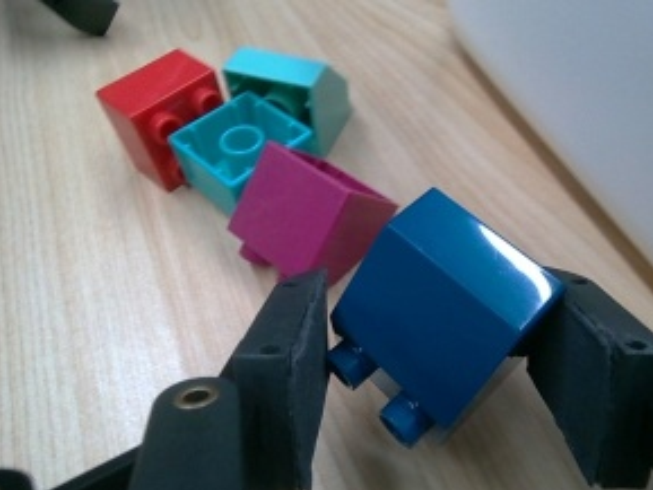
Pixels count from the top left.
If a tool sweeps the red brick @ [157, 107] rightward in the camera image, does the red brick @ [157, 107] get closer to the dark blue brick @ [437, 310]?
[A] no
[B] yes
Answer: B
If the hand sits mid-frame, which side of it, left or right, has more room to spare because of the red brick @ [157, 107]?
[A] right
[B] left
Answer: A
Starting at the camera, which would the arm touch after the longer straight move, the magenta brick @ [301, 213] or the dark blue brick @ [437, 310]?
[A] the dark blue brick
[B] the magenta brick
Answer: B
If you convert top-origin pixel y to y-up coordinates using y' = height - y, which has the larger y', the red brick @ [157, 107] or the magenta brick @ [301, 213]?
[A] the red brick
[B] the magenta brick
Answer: A
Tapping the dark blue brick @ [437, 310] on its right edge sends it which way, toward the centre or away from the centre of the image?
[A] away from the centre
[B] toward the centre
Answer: B
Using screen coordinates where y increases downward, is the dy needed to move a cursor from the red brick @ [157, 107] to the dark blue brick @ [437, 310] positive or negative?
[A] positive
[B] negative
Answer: A
